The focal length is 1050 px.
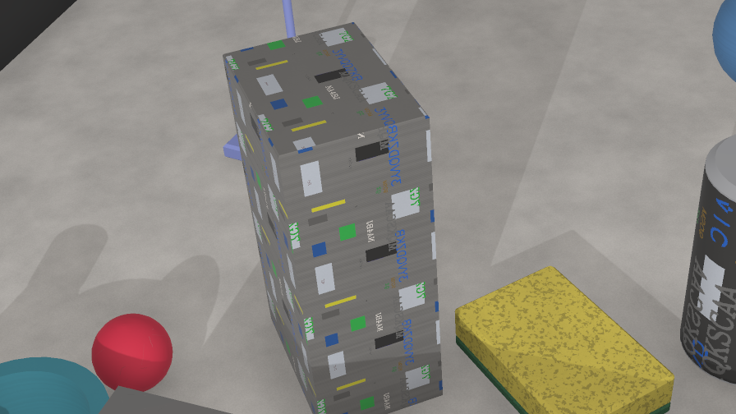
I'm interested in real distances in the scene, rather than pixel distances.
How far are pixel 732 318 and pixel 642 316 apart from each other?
0.257 feet

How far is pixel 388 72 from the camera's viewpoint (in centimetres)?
47.7

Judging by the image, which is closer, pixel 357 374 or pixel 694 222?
pixel 357 374

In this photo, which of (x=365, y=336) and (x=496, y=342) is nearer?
(x=365, y=336)

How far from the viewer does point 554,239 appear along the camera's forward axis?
2.126ft

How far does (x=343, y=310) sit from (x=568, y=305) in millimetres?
138

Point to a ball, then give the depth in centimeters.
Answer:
[131, 352], 54.7 centimeters

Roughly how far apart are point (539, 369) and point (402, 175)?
0.138 m

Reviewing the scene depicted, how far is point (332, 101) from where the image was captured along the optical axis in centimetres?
46.1

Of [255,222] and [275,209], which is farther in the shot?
[255,222]

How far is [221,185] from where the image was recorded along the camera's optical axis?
719 millimetres

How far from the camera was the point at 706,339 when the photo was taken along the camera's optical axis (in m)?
0.537

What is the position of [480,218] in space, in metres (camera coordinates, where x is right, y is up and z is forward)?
(0.072, -0.008, 0.669)

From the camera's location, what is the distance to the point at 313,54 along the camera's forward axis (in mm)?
495

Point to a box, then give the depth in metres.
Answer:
(342,218), 0.462 metres

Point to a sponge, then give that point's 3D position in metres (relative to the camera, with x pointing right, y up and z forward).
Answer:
(559, 351), at (0.098, -0.074, 0.538)

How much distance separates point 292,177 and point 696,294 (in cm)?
22.5

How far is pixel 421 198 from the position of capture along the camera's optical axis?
47.2 cm

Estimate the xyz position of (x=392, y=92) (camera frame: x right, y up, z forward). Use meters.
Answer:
(0.011, 0.050, 0.463)

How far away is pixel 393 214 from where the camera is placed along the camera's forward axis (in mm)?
471
